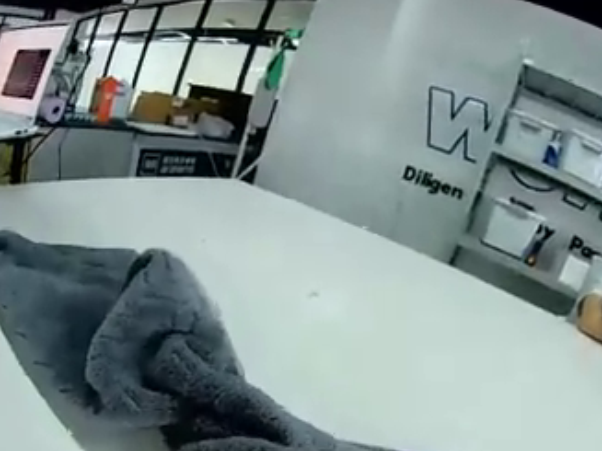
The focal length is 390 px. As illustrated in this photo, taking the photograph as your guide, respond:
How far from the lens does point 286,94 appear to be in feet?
9.740

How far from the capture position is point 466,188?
95.33 inches

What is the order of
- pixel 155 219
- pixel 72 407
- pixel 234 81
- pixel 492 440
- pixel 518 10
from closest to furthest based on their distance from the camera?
pixel 72 407 → pixel 492 440 → pixel 155 219 → pixel 518 10 → pixel 234 81

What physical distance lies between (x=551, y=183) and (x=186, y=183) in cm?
220.8

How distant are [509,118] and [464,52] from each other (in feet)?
2.703

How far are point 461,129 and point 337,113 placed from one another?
2.944ft

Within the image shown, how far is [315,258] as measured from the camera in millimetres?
754

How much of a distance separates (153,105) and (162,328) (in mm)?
3091

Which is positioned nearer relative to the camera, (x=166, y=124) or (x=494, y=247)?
(x=494, y=247)

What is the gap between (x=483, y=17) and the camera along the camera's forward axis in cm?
232.9

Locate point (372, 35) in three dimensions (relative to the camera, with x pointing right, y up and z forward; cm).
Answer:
(47.7, 145.4, 265.8)

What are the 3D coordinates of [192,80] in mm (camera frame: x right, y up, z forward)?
(-1315, 1737, 4259)

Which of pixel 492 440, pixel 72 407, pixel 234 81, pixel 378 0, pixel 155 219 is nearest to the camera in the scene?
pixel 72 407

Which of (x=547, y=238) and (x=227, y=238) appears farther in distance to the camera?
(x=547, y=238)

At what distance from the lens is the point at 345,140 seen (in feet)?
9.115

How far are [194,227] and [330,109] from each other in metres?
2.282

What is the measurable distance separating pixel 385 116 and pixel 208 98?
1.918m

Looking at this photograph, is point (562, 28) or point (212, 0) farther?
point (212, 0)

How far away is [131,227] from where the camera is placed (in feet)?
2.174

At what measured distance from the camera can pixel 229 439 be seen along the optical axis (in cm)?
21.3

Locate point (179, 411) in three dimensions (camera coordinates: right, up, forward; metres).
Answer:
(-0.087, -0.122, 0.234)

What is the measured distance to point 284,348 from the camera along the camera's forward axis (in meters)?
0.421

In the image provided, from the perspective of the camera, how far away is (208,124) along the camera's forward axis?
283.7cm
